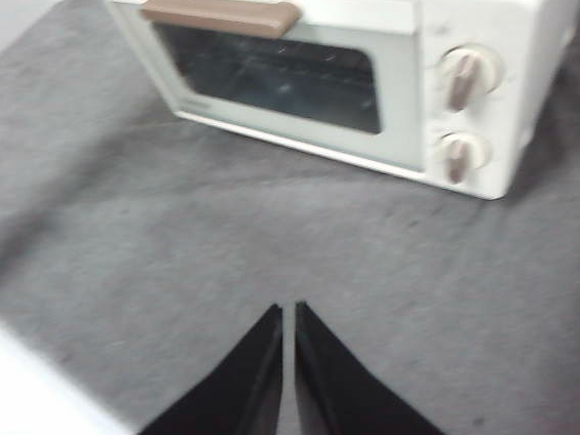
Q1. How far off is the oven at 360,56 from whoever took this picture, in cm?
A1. 33.0 cm

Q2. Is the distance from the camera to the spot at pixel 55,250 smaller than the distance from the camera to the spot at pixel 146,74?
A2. yes

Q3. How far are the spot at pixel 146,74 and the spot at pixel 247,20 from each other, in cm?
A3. 37.0 cm

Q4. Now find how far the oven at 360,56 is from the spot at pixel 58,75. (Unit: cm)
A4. 55.8 cm

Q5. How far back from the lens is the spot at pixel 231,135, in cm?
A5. 53.2 cm

